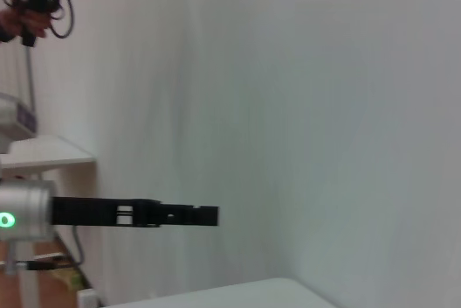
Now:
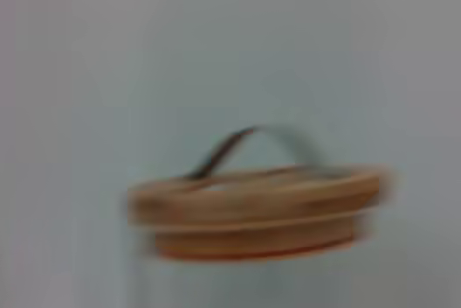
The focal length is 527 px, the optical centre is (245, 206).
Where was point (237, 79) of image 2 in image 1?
out of view
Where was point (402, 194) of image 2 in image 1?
out of view
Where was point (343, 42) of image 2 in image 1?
out of view
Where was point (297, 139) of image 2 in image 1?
out of view
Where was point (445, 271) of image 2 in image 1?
out of view
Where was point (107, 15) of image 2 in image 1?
out of view
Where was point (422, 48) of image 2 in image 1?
out of view
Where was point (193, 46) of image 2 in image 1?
out of view
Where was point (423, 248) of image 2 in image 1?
out of view
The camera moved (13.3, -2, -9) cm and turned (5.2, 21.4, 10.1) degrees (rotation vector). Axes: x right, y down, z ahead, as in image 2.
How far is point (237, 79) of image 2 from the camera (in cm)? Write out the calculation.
Match in image 1: out of view, so can't triangulate
Depth ≈ 46.0 cm
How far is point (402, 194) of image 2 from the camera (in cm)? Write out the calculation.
Match in image 1: out of view, so can't triangulate
Depth ≈ 39.0 cm
